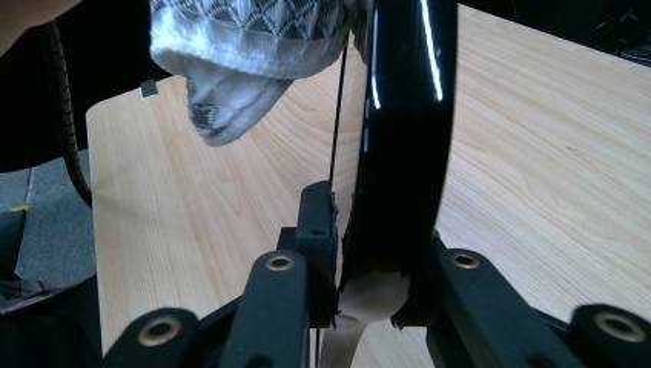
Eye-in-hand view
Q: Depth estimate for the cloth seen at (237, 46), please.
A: I'd estimate 9.5 cm.
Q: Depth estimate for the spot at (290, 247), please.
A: I'd estimate 8.6 cm.
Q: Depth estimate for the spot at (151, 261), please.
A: I'd estimate 27.9 cm.
